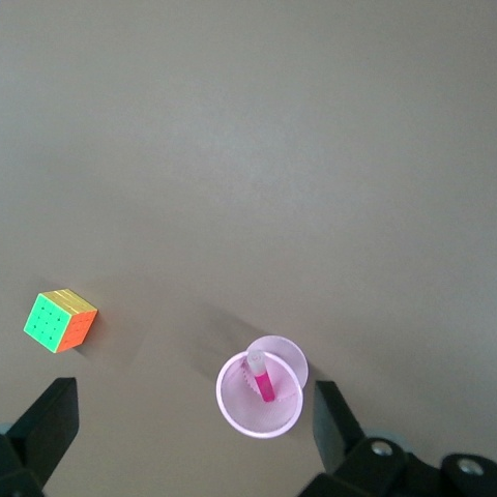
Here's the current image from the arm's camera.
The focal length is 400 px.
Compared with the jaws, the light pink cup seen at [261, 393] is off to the right.
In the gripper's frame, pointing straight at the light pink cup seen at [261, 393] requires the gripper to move down.
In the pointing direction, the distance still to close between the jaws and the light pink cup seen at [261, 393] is 11.9in.
